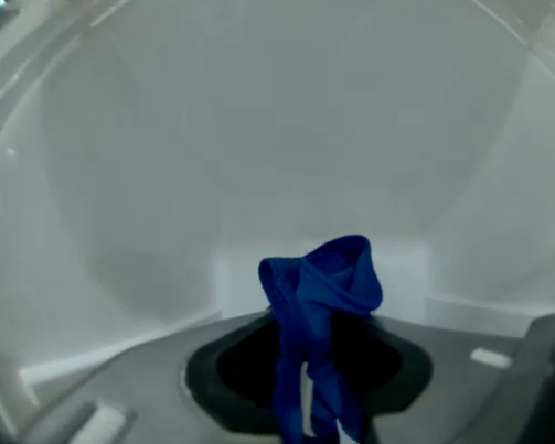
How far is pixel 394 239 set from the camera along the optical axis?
0.473 feet

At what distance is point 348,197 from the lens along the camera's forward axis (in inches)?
5.93

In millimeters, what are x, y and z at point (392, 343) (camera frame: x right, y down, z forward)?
(45, 49, 47)

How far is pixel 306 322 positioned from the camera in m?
0.081

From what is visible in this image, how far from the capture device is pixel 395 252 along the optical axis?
0.468 ft

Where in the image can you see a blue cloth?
(321, 318)

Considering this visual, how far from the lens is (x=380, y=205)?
143 millimetres

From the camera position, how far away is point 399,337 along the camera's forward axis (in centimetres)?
4.9

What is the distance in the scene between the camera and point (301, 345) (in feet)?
0.264

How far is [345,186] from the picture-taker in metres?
0.148

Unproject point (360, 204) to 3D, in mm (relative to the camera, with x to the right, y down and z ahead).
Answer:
(80, -18, 149)
